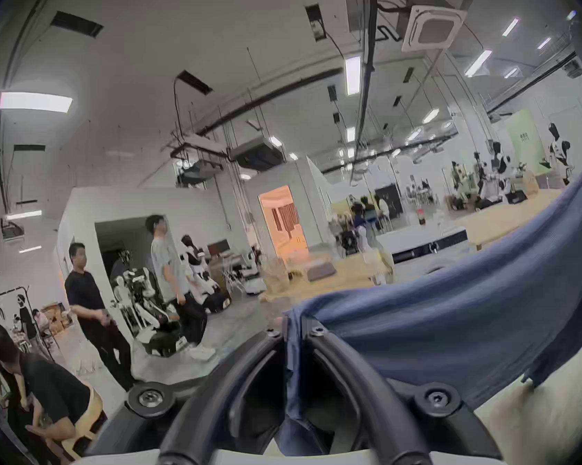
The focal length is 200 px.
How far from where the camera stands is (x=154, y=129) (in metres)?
4.444

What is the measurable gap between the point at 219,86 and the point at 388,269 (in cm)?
552.6

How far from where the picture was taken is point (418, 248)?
1.060m

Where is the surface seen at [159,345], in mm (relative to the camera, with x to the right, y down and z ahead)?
(-1676, 1449, 1876)

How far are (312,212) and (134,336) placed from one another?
5.703m

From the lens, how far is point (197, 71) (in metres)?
3.195

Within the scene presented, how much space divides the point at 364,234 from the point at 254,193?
15.439ft

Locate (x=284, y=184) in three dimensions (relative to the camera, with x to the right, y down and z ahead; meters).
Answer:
(-0.206, -1.548, 6.221)

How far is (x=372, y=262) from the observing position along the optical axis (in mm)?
1391

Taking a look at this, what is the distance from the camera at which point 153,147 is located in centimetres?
502.5

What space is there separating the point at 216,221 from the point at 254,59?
4659mm

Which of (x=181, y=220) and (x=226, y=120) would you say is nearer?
(x=226, y=120)

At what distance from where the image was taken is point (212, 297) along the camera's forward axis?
126.94 inches

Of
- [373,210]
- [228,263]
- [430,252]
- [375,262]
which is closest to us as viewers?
[430,252]

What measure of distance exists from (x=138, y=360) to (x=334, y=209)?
7134 millimetres

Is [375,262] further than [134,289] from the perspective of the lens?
No

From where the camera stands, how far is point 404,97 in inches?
254.82

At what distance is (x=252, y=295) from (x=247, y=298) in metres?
0.165

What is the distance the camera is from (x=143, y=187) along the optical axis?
12.112ft

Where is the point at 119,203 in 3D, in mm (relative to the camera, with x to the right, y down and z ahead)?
(-3547, -600, 3046)

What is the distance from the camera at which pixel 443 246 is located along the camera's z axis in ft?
3.313

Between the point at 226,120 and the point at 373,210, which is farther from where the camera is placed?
the point at 373,210

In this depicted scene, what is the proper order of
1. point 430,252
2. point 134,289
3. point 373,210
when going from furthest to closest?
point 373,210 > point 134,289 > point 430,252
